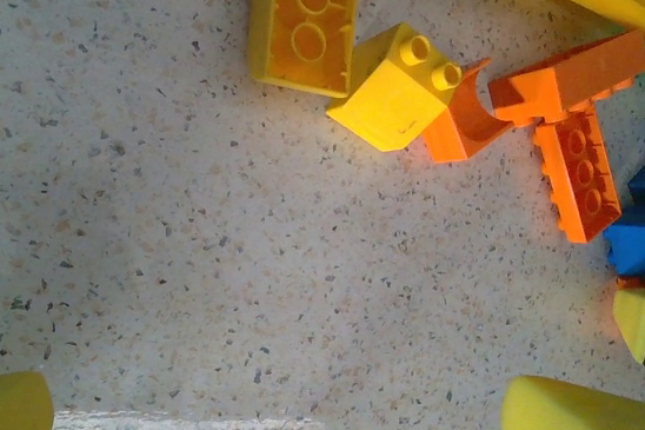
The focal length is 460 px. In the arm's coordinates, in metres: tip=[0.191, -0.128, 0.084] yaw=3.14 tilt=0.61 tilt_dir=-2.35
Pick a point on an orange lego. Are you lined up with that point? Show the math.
Orange lego: pixel (576, 161)
Spot straight below the gripper: (182, 316)
Offset right in the picture ≈ 0.192 m
Offset up in the picture ≈ 0.060 m
Picture right, in the arm's axes = (cos(yaw), sin(yaw)) = (cos(3.14), sin(3.14)) = (-1.000, 0.002)
Picture up, in the arm's axes = (-sin(yaw), cos(yaw)) = (-0.002, -1.000)
Move = offset right · picture right + offset up · picture up = 0.192 · (-1.000, 0.002) + 0.060 · (-0.002, -1.000) = (-0.192, -0.060) m
New position = tip + move = (0.191, -0.128) + (-0.192, -0.060) = (-0.001, -0.188) m
Distance to move = √((-0.192)² + (-0.060)²) = 0.201 m
Lined up (within 0.02 m)? 0.201 ≥ 0.02, so no
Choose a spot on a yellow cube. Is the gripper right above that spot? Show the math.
Yellow cube: pixel (405, 83)
Spot straight below the gripper: (182, 316)
Offset right in the picture ≈ 0.073 m
Offset up in the picture ≈ 0.082 m
Picture right, in the arm's axes = (cos(yaw), sin(yaw)) = (cos(3.14), sin(3.14)) = (-1.000, 0.002)
Picture up, in the arm's axes = (-sin(yaw), cos(yaw)) = (-0.002, -1.000)
Move = offset right · picture right + offset up · picture up = 0.073 · (-1.000, 0.002) + 0.082 · (-0.002, -1.000) = (-0.073, -0.082) m
New position = tip + move = (0.191, -0.128) + (-0.073, -0.082) = (0.118, -0.210) m
Distance to move = √((-0.073)² + (-0.082)²) = 0.110 m
Lined up (within 0.02 m)? 0.110 ≥ 0.02, so no
